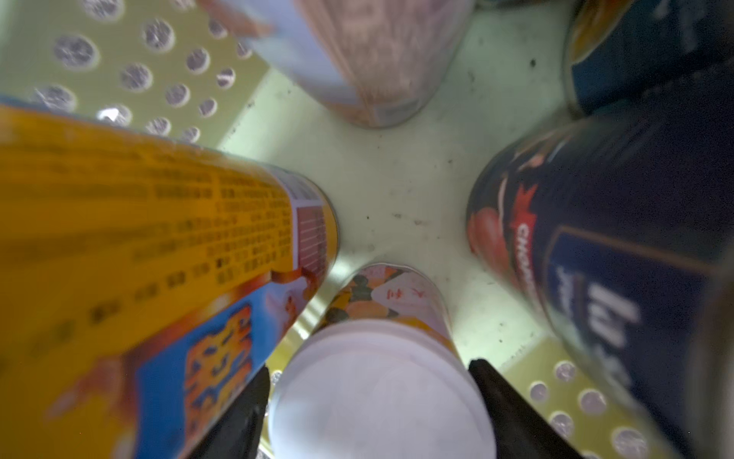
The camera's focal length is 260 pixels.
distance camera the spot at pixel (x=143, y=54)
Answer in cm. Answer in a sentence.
Along the camera's viewing axis, the spot at pixel (x=143, y=54) is 8.1 cm out.
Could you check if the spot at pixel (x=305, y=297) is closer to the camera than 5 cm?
no
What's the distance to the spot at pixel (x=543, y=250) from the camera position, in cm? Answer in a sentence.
The estimated depth of the spot at pixel (x=543, y=250) from the camera is 6.1 cm.
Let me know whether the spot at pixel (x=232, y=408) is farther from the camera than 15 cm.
no
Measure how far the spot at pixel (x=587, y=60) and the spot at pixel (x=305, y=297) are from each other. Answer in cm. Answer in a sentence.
The distance from the spot at pixel (x=587, y=60) to the spot at pixel (x=305, y=297) is 13.9 cm.
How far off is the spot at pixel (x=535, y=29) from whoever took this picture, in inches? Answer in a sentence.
From the viewpoint of this photo, the spot at pixel (x=535, y=29) is 4.5 in away.
